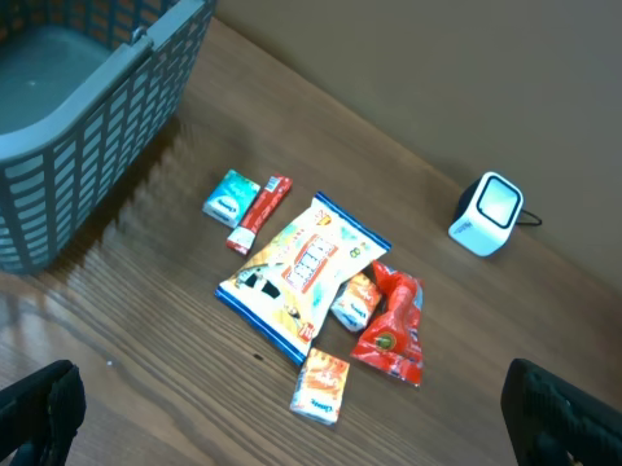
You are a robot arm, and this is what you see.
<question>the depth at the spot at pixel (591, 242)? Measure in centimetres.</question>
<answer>The spot at pixel (591, 242) lies at roughly 83.1 cm from the camera.</answer>
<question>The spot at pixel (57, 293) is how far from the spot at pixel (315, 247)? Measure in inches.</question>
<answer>Going straight from the spot at pixel (315, 247) to the spot at pixel (57, 293) covers 12.4 in.</answer>
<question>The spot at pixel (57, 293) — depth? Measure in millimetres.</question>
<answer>The camera sees the spot at pixel (57, 293) at a depth of 451 mm.</answer>
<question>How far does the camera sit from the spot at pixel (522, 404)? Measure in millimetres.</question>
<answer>Measured from the camera, the spot at pixel (522, 404) is 89 mm away.</answer>
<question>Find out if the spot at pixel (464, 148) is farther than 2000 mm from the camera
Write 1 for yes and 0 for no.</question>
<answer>0</answer>
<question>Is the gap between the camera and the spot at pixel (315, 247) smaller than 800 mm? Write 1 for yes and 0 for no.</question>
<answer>1</answer>
